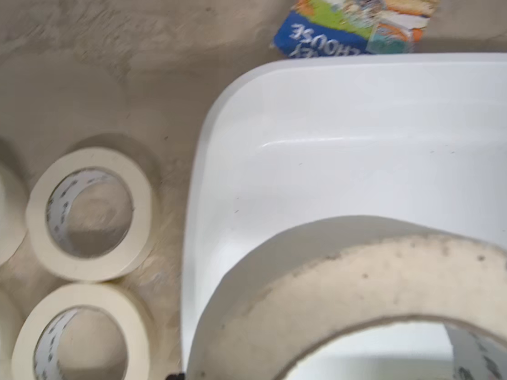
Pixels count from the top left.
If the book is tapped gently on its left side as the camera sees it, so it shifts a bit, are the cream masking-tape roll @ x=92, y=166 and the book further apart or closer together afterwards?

further apart

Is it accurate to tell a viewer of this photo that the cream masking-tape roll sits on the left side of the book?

yes

